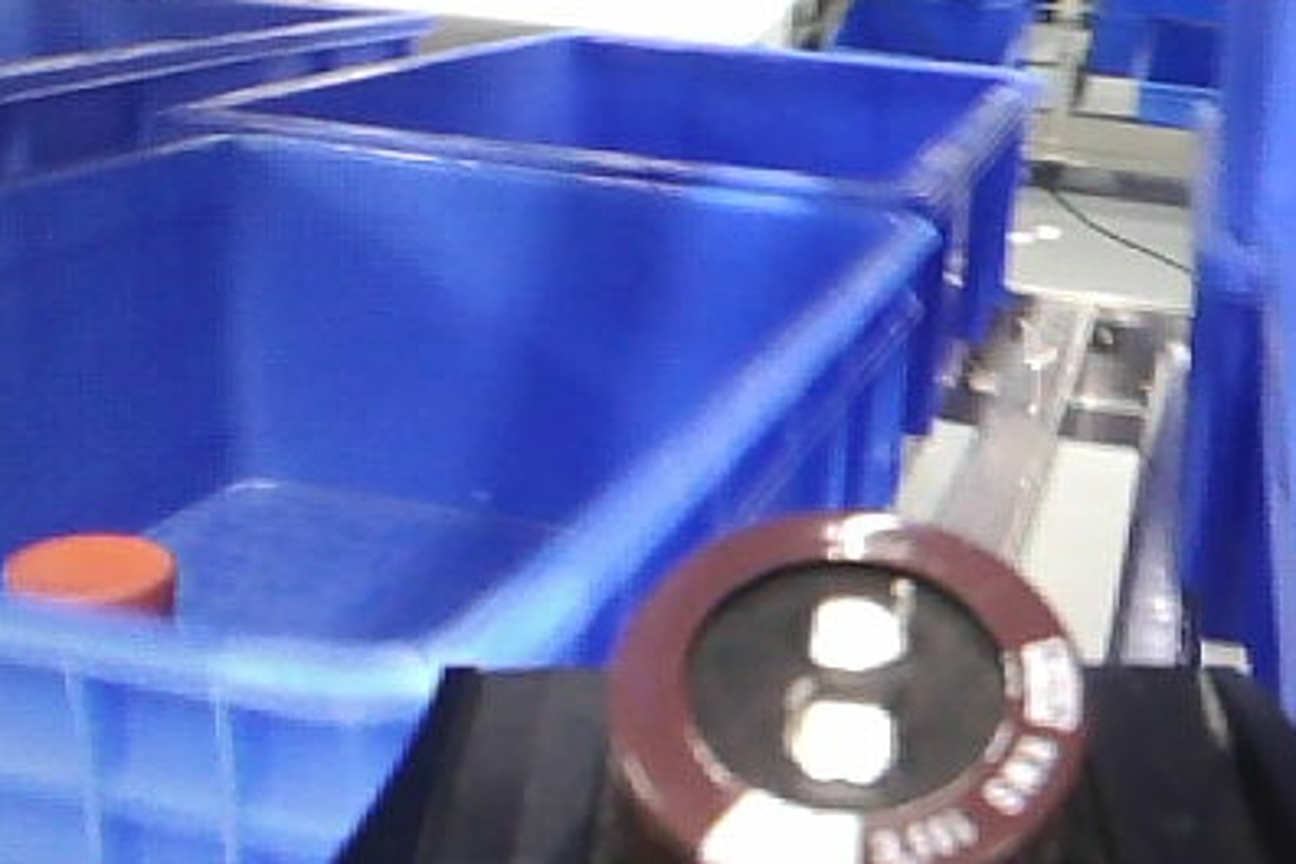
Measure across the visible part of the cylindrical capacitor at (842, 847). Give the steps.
Actual size ~ 2.4 cm
Edges: (623, 847), (1055, 847)
Size in the image = 1055 - 623 = 432 px
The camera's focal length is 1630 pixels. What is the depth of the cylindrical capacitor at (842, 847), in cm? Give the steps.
Distance = focal length * actual size / size in the image = 1630 * 2.4 / 432 = 9.1 cm
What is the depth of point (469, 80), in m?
0.978
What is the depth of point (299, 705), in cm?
26.2
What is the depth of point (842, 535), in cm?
10.7
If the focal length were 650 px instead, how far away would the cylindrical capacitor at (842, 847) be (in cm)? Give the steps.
Distance = focal length * actual size / size in the image = 650 * 2.4 / 432 = 3.6 cm
